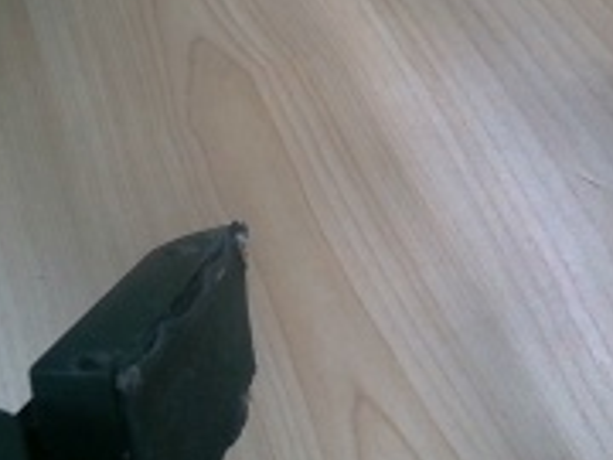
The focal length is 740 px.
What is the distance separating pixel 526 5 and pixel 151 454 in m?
0.192

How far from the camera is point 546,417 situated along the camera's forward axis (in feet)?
0.537

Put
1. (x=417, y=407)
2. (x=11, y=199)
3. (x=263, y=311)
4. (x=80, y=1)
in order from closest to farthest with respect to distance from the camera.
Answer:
(x=417, y=407) < (x=263, y=311) < (x=11, y=199) < (x=80, y=1)

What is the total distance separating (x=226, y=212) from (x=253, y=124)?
0.029m

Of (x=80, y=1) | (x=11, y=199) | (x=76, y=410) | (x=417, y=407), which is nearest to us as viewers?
(x=76, y=410)

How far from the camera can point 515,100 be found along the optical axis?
205 mm

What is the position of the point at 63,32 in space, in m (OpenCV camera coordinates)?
(-0.075, -0.063, 0.254)

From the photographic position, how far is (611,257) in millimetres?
177

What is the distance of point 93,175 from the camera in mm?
225

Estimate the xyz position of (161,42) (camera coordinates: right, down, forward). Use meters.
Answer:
(-0.043, -0.058, 0.243)

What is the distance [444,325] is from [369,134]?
6.1 centimetres

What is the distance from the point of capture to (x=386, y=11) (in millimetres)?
230

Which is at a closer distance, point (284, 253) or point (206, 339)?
point (206, 339)

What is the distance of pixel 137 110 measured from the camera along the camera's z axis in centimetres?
23.2

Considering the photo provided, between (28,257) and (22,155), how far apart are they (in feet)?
0.115

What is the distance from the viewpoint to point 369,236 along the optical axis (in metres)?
0.196

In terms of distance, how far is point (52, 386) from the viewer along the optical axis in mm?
69

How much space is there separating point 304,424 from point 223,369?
3.67 inches

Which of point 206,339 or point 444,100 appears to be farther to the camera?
point 444,100

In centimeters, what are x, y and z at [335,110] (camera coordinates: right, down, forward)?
(0.9, -3.5, 21.7)

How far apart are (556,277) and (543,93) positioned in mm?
57

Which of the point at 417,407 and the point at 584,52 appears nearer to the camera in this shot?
the point at 417,407

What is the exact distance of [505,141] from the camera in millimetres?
200
